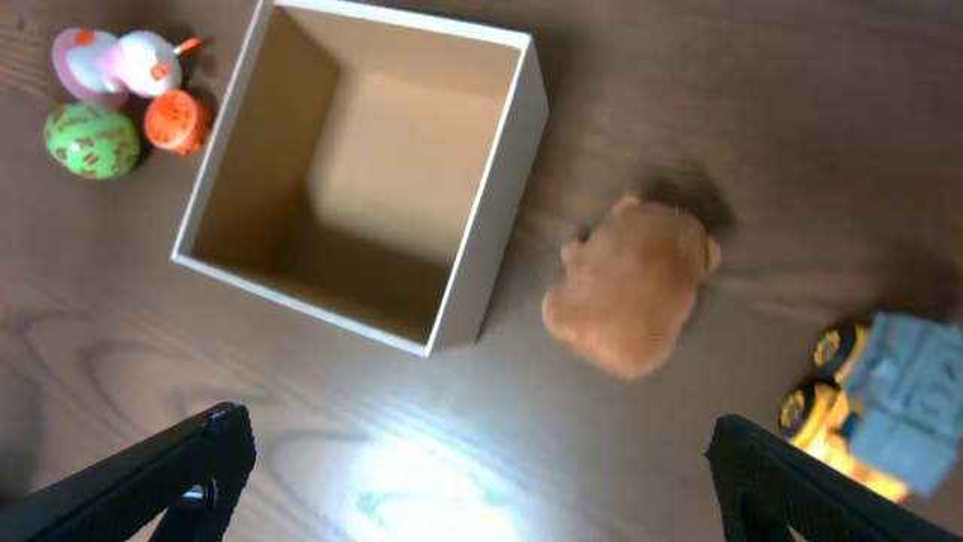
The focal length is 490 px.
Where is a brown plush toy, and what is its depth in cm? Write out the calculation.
Position in the image: (631, 285)
Edge pixels: (586, 359), (666, 205)
Size in the image = √((666 - 586)² + (359 - 205)²) = 174 px
Physical size ≈ 9.8 cm
Distance = focal length · physical size / size in the image = 490 · 9.8 / 174 = 27.6 cm
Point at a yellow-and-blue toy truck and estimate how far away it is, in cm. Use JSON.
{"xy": [880, 399], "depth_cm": 24.3}
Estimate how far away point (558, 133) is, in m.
0.36
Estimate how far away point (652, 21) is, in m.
0.35
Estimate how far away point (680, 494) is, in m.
0.32
